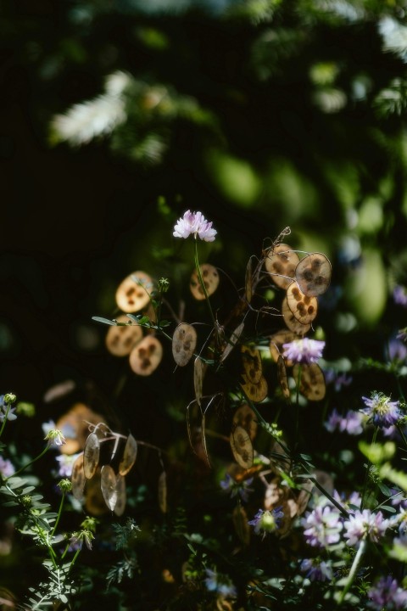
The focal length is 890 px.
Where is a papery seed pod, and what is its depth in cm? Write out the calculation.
Location: (78, 478)
Opposite edges: (78, 500), (80, 452)
Apparent span = √((80 - 78)² + (500 - 452)²) = 48 px
True span ≈ 3.6 cm
Depth = focal length · true span / apparent span = 890 · 3.6 / 48 = 66.8 cm
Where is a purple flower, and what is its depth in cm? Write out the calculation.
Location: (365, 527)
Opposite edges: (343, 535), (387, 519)
Apparent span = √((387 - 343)² + (535 - 519)²) = 47 px
True span ≈ 3.2 cm
Depth = focal length · true span / apparent span = 890 · 3.2 / 47 = 60.6 cm
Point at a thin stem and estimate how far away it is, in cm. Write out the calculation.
Location: (30, 462)
Opposite edges: (6, 480), (50, 446)
Apparent span = √((50 - 6)² + (480 - 446)²) = 56 px
True span ≈ 4.0 cm
Depth = focal length · true span / apparent span = 890 · 4.0 / 56 = 63.6 cm
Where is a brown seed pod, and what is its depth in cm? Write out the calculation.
Location: (281, 265)
Opposite edges: (281, 243), (281, 288)
Apparent span = 288 - 243 = 45 px
True span ≈ 3.4 cm
Depth = focal length · true span / apparent span = 890 · 3.4 / 45 = 67.2 cm
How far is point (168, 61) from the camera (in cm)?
81.3
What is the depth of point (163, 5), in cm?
80.7
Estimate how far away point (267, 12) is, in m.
0.820
